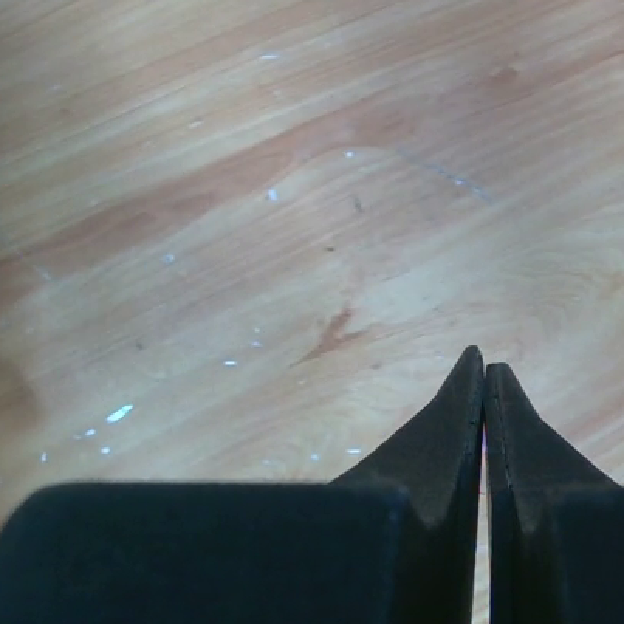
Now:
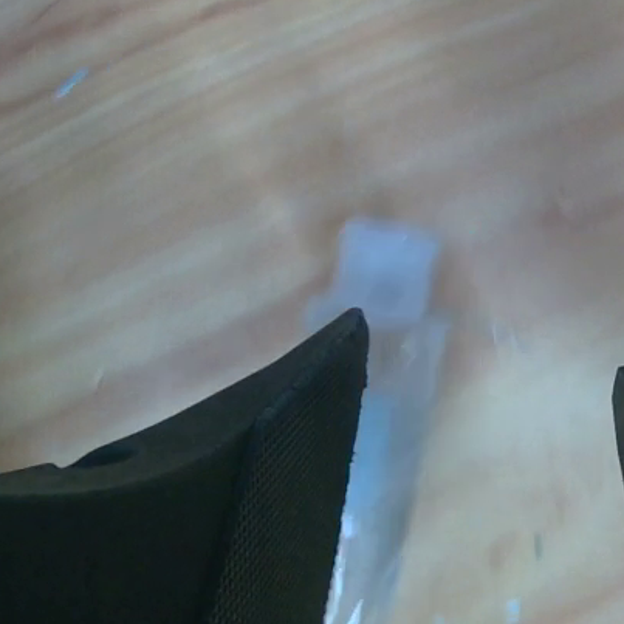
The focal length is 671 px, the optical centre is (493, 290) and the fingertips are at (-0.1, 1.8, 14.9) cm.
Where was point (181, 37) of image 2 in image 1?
out of view
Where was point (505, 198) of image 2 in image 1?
[467, 59]
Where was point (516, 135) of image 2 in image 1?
[476, 2]
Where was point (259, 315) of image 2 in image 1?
[245, 157]
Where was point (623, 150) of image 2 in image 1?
[569, 21]
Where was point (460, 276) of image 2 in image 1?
[428, 129]
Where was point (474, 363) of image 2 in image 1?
[441, 212]
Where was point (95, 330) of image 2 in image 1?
[90, 162]
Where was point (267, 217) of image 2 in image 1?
[252, 66]
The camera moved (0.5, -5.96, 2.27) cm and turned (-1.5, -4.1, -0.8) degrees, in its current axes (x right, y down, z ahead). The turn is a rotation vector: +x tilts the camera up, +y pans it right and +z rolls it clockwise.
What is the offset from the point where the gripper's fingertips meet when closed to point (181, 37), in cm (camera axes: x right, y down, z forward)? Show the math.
Match in image 1: out of view, so can't triangulate
Depth: about 18.8 cm
Right of the camera = (x - centre x) * depth / focal length = (181 - 493) * 18.8 / 671 = -8.7 cm
Down from the camera = (y - centre y) * depth / focal length = (37 - 290) * 18.8 / 671 = -7.1 cm
Offset = (right, down, depth) - fingertips = (-8.7, -7.1, 18.8) - (-0.1, 1.8, 14.9) = (-8.6, -8.9, 3.9) cm
Between the fingers? no
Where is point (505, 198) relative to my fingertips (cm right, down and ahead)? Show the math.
Match in image 1: (467, 59)
Lens distortion: small
Corrected for the turn = (467, 59) rotated by (1.5, 4.1, 0.8) degrees = (518, 39)
Disparity in y = 39 - 198 = -159 px
Pixels from centre = 39 - 290 = -251 px
Depth = (focal length * move down - pixels from centre * move ahead) / disparity = (671 * (-5.96) - (-251) * 2.27) / (-159) = (-3999.16 - (-569.77)) / (-159) = -3429.39 / (-159) = 21.6 cm
Right of the camera = (x - centre x) * depth / focal length = (505 - 493) * 21.6 / 671 = 0.4 cm
Down from the camera = (y - centre y) * depth / focal length = (198 - 290) * 21.6 / 671 = -3.0 cm
Offset = (right, down, depth) - fingertips = (0.4, -3.0, 21.6) - (-0.1, 1.8, 14.9) = (0.5, -4.8, 6.7) cm
Between the fingers? no
